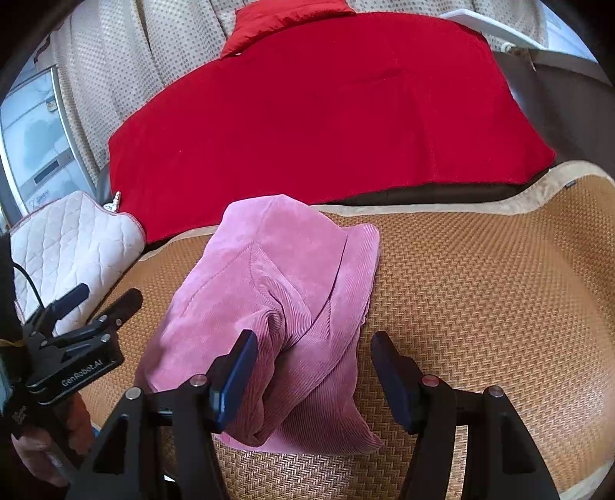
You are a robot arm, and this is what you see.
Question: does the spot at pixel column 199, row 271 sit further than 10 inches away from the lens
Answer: No

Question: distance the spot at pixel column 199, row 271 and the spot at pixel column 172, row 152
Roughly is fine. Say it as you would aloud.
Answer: Twenty-two inches

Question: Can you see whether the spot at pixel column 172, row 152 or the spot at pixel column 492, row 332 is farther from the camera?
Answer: The spot at pixel column 172, row 152

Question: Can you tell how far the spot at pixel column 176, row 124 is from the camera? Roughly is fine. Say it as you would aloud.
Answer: Twenty-one inches

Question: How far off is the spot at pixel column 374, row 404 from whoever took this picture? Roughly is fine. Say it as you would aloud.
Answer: Seven inches

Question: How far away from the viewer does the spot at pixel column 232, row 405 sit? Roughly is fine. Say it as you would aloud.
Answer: Three inches

